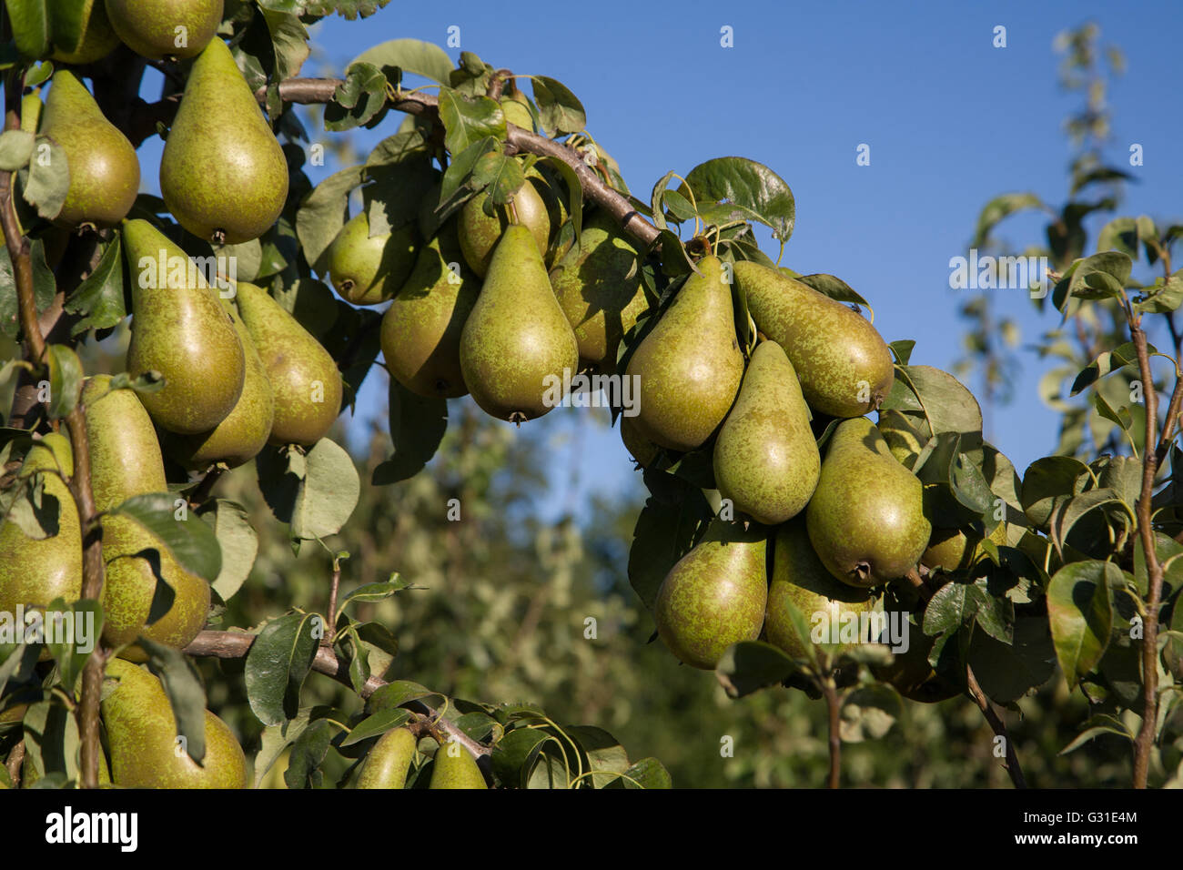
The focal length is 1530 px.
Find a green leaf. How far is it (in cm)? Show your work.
Pixel: (1080, 614)
Edge pixels: (1071, 688), (1086, 561)
Span in pixels = sqrt((1086 - 1071)^2 + (688 - 561)^2) = 128 px
Real span: about 5.9 cm
Depth = focal length * real span / span in pixels = 1530 * 5.9 / 128 = 70.5 cm
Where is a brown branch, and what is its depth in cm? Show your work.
Pixel: (334, 672)
Edge pixels: (201, 633), (490, 749)
Span in pixels = sqrt((490 - 201)^2 + (749 - 633)^2) = 311 px
Real span: about 17.2 cm
Depth = focal length * real span / span in pixels = 1530 * 17.2 / 311 = 84.6 cm
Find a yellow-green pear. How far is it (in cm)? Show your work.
Pixel: (180, 335)
Edge pixels: (145, 221), (208, 429)
Span in pixels = sqrt((208 - 145)^2 + (429 - 221)^2) = 217 px
Real span: about 11.1 cm
Depth = focal length * real span / span in pixels = 1530 * 11.1 / 217 = 78.3 cm
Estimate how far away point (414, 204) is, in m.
0.929
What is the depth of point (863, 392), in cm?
79.1
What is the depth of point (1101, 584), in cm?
71.0
